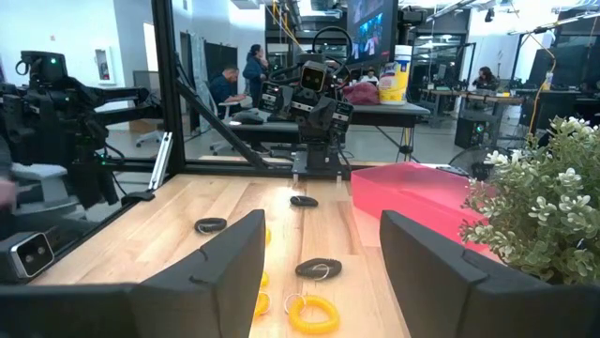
1. Compare the orange spring keychain at pixel (311, 299) and the black keychain at pixel (320, 268): which is nearer the fingertips?
orange spring keychain
2. Straight-line distance, gripper fingertips to the potted plant at pixel (536, 201)? Give it in centimeters. Leave out the unit.
22.9
